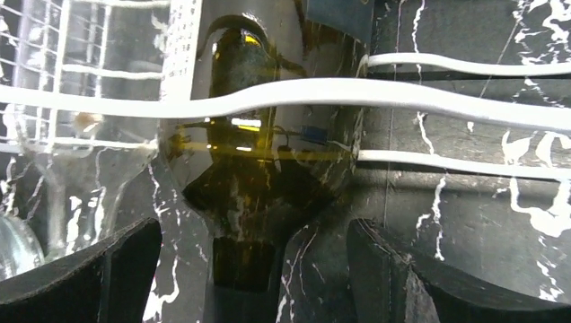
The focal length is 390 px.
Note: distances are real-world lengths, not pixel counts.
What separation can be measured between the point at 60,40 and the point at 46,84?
2.7cm

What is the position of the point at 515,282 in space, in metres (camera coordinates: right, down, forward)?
(0.090, 0.047, 0.152)

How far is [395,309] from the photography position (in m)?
0.094

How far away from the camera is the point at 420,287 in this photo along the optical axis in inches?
3.16

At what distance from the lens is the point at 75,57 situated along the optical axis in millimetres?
221

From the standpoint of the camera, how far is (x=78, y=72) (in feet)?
0.732

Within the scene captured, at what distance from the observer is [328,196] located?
0.454ft

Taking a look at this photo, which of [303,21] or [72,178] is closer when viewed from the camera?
[303,21]

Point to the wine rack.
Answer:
(450, 110)

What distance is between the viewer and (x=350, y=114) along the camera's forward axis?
0.135m

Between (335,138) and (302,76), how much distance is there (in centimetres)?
2.5

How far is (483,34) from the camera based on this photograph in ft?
0.545

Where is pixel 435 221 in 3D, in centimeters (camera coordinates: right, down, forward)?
(6.3, 2.5, 16.4)

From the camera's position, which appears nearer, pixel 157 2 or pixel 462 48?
pixel 462 48

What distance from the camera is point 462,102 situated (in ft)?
0.214

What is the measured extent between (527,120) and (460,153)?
0.102m

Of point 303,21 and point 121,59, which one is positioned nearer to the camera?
point 303,21

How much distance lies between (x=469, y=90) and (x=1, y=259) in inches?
10.97
